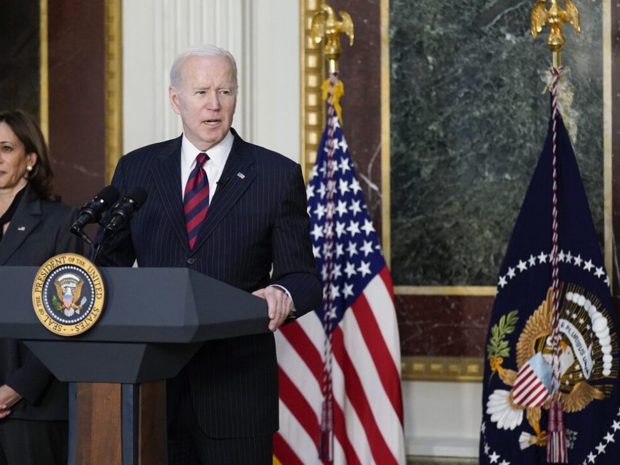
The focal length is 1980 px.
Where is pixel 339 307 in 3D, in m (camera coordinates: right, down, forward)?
(0.12, 0.32, 8.27)

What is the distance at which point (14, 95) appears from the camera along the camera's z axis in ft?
31.3

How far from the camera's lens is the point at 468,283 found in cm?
894

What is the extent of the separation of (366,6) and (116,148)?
136 centimetres

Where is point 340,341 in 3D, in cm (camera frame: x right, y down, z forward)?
(13, 45, 829)

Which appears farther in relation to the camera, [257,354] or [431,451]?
[431,451]

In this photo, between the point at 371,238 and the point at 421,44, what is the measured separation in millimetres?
1133

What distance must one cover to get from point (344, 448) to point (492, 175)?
1465 millimetres

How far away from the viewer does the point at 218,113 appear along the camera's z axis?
4945 mm

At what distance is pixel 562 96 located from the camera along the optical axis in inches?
341

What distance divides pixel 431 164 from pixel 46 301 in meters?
5.06

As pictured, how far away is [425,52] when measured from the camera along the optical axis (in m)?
9.00

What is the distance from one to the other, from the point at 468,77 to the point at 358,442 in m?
1.78

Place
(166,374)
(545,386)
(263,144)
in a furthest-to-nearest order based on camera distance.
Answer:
(263,144)
(545,386)
(166,374)

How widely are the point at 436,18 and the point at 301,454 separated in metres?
2.13

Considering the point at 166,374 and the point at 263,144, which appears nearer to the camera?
the point at 166,374

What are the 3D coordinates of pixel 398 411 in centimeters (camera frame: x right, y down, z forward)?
(36, 73, 814)

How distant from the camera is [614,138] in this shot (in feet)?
28.2

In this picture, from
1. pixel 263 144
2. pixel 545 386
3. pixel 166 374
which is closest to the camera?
pixel 166 374

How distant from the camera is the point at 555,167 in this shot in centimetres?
789

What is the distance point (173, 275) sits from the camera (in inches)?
155

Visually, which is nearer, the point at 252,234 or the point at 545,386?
the point at 252,234

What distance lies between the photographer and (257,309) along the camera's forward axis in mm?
4367
